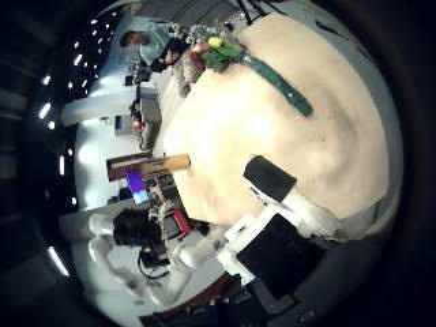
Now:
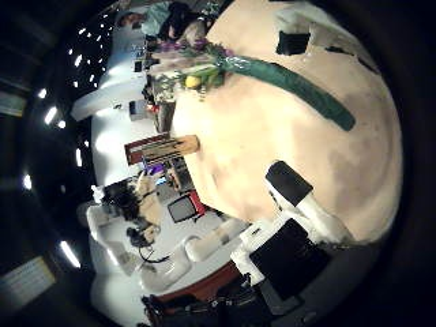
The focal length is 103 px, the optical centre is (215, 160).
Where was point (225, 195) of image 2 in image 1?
[214, 205]
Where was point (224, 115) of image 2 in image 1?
[214, 140]
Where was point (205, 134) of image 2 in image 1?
[197, 154]
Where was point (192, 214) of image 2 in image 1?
[177, 233]
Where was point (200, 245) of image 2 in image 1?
[195, 251]
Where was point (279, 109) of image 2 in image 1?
[254, 138]
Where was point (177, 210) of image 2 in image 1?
hidden
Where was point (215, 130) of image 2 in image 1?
[207, 151]
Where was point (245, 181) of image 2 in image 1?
[231, 190]
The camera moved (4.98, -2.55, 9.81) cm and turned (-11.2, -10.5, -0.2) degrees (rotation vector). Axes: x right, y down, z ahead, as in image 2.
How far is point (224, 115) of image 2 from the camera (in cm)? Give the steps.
Match in image 1: (214, 140)
Lens distortion: small
With the camera's turn undone = (214, 140) rotated by (11.2, 10.5, 0.2) degrees = (234, 117)
Disparity in x = 234 − 224 = 10 px
Pixels from centre = 234 − 215 = 19 px
Depth = (focal length × move right − pixels from centre × move ahead) ÷ disparity = (103 × 4.98 − 19 × 9.81) ÷ 10 = (512.94 − 186.39) ÷ 10 = 326.55 ÷ 10 = 32.7 cm
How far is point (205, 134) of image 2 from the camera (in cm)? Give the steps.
Match in image 1: (197, 154)
Lens distortion: small
With the camera's turn undone = (197, 154) rotated by (11.2, 10.5, 0.2) degrees = (216, 133)
Disparity in x = 216 − 205 = 11 px
Pixels from centre = 216 − 215 = 1 px
Depth = (focal length × move right − pixels from centre × move ahead) ÷ disparity = (103 × 4.98 − 1 × 9.81) ÷ 11 = (512.94 − 9.81) ÷ 11 = 503.13 ÷ 11 = 45.7 cm
